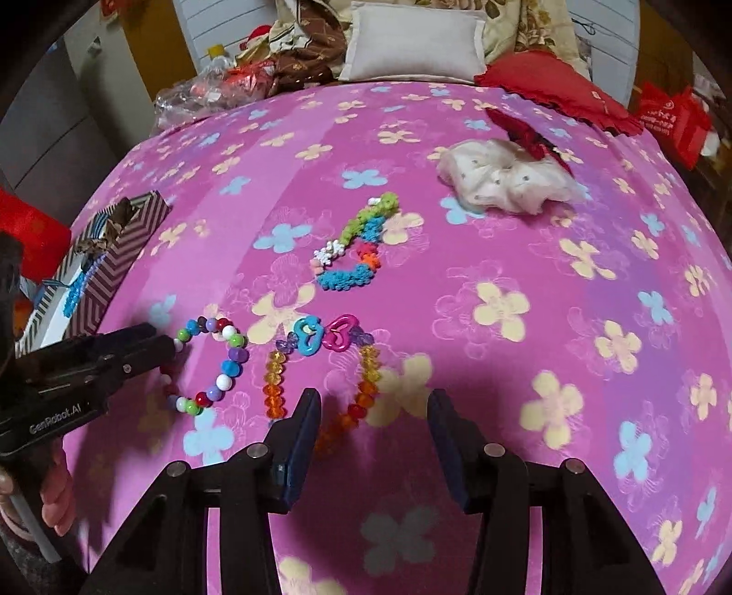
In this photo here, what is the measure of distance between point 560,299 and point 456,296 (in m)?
0.073

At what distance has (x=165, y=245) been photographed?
23.3cm

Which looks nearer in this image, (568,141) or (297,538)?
(297,538)

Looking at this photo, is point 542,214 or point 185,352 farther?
point 542,214

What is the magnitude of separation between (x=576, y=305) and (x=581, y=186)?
177mm

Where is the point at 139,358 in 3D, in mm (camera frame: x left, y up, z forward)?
(134, -20, 124)

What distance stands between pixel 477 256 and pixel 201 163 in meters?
0.422

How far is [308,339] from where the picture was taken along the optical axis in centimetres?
15.7

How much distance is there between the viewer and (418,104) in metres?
0.335

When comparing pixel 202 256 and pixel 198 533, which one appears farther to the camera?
pixel 202 256

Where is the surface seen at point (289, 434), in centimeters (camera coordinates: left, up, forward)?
(2.5, -3.5, 8.3)

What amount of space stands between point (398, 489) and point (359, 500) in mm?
19

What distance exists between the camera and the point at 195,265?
0.678ft

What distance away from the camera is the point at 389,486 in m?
0.117

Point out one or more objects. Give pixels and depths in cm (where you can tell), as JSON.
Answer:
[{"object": "orange crystal bracelet", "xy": [274, 385]}, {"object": "white scrunchie", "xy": [503, 182], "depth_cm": 17.3}]

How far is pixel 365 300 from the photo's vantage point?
6.61 inches

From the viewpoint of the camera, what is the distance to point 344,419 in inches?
5.33

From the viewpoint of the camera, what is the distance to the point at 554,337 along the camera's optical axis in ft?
0.464
